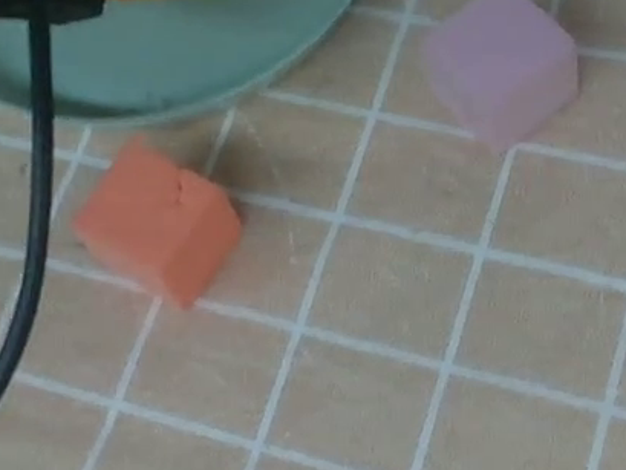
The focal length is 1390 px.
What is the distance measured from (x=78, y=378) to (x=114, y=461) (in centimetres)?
3.1

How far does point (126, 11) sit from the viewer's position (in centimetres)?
50.0

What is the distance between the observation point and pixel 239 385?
436mm

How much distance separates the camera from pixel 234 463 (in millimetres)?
426

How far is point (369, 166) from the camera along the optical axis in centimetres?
46.0

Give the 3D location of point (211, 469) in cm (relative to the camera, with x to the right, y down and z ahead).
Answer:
(-3.1, 7.1, 42.6)

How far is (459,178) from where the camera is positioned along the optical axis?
1.483ft

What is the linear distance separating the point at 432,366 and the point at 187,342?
79 millimetres

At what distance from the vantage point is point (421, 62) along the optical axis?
44.4 centimetres

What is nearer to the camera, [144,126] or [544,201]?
[544,201]

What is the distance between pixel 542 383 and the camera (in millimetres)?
419

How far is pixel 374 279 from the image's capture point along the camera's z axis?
1.453 ft

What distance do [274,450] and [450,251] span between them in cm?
8.3

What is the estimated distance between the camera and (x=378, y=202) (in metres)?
0.453

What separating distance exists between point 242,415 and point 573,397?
10.0 centimetres

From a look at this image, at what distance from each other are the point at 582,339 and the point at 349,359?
71 mm

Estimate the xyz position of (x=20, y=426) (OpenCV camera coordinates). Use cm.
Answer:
(-9.3, 6.1, 44.4)

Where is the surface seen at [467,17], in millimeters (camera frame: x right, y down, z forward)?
(49, -69, 436)

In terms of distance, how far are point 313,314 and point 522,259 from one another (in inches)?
2.67
